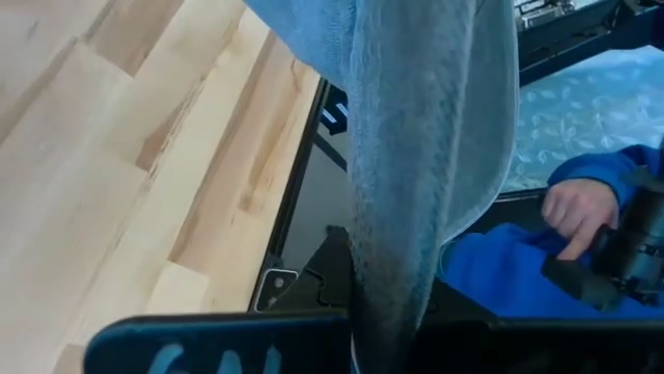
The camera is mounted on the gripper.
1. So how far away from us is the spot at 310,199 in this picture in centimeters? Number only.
42.0
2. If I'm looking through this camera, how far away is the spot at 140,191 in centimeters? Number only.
26.5
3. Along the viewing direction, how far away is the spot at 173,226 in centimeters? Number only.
28.2
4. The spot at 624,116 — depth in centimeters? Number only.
178.6
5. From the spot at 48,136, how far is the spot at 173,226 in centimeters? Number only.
10.6
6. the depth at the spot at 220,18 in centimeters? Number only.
34.7
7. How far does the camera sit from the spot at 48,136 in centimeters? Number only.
22.3
